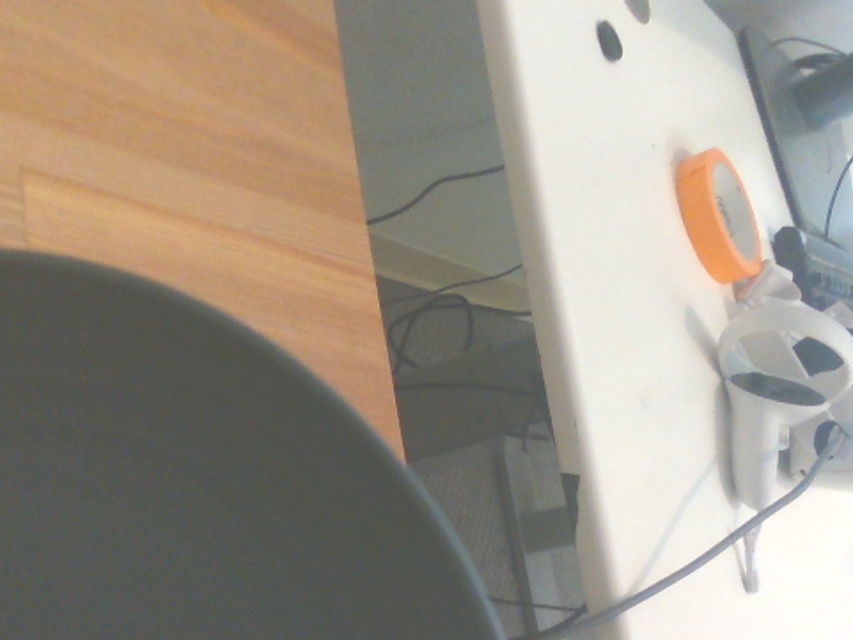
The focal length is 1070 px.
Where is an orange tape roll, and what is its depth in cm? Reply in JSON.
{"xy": [717, 215], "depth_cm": 81.1}
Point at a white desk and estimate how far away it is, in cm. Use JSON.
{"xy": [598, 374], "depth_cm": 62.4}
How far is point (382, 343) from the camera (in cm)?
48.8
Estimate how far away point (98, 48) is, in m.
0.39
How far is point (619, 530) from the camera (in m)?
0.59
